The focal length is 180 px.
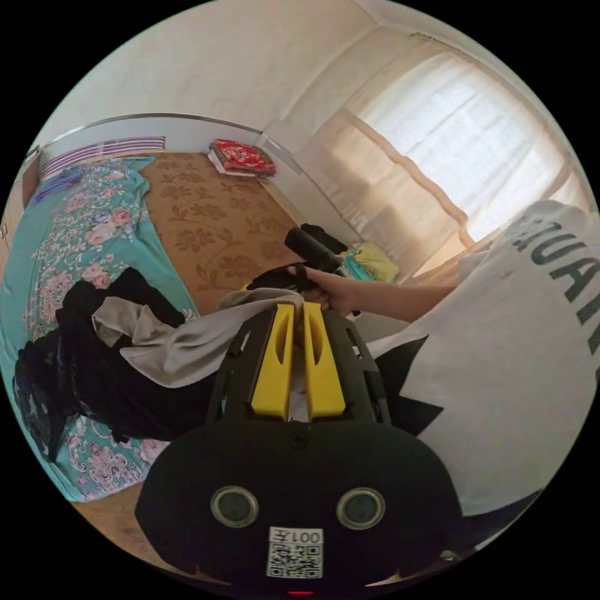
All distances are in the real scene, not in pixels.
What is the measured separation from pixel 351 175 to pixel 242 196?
908 mm

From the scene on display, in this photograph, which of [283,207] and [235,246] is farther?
[283,207]

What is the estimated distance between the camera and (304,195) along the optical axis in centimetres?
145.7

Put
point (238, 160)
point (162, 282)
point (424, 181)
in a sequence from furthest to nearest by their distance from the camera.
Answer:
point (238, 160) → point (424, 181) → point (162, 282)

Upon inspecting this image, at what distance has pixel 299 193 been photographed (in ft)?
4.858

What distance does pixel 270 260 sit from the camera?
3.412 ft

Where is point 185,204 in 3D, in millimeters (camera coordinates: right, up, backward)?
(-757, 657, -883)

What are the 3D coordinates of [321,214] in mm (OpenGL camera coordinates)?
(170, 800, -1432)

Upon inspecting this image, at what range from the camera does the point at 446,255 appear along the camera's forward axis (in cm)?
101.3

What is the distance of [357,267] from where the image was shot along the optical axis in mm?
1118

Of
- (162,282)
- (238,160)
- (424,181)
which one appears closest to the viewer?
(162,282)

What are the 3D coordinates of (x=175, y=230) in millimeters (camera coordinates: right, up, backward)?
(-693, 405, -762)

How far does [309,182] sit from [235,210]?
0.761 meters

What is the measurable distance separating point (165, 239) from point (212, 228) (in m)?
0.292

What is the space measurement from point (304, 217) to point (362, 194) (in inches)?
22.44

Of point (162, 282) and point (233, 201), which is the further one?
point (233, 201)

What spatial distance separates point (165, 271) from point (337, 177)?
1432 mm

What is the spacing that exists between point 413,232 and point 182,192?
1.674 meters

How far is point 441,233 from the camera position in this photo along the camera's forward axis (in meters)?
0.955

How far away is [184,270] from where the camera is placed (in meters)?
0.711

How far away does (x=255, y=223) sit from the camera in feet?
3.765

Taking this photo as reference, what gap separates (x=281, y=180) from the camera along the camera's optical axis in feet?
5.048
